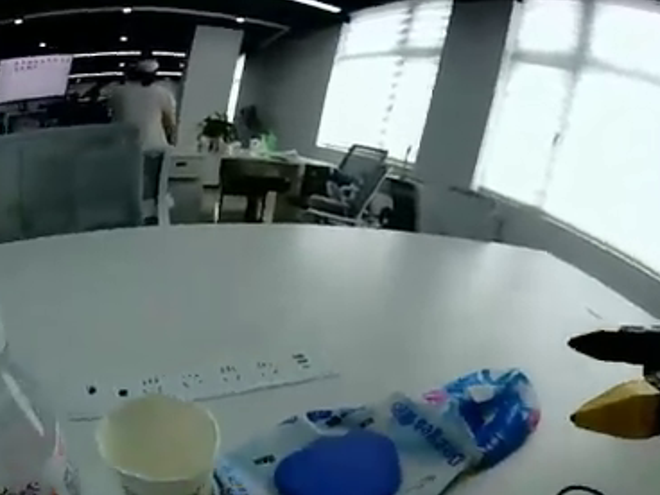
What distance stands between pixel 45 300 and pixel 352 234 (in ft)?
2.068

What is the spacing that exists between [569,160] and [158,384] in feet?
7.430

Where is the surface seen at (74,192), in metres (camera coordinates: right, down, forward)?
(-0.712, -0.201, 0.892)

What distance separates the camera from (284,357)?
0.392m

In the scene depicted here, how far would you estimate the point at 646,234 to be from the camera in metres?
1.428

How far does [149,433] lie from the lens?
0.654 ft

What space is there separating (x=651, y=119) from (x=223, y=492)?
7.377 feet

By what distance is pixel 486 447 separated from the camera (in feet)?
0.913

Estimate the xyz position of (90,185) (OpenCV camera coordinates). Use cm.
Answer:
(-66.7, -21.5, 91.4)

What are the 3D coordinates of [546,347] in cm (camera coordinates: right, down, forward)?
(32.5, 13.5, 49.0)

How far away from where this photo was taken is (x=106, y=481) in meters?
0.213

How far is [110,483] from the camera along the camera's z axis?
212 millimetres

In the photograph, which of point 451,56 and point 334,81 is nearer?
point 451,56

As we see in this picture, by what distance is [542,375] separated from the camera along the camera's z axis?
417 mm

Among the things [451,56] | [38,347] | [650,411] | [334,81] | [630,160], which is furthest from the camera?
[334,81]

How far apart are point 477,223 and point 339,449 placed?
2.171 m

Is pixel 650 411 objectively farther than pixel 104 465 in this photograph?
No

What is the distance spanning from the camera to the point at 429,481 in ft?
0.810

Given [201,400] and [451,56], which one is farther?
[451,56]

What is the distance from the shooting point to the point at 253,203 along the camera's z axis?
3.016m

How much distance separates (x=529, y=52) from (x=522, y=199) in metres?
1.041

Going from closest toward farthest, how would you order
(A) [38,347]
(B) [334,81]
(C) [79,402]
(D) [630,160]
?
(C) [79,402], (A) [38,347], (D) [630,160], (B) [334,81]

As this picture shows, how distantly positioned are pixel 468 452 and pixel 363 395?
0.390 ft
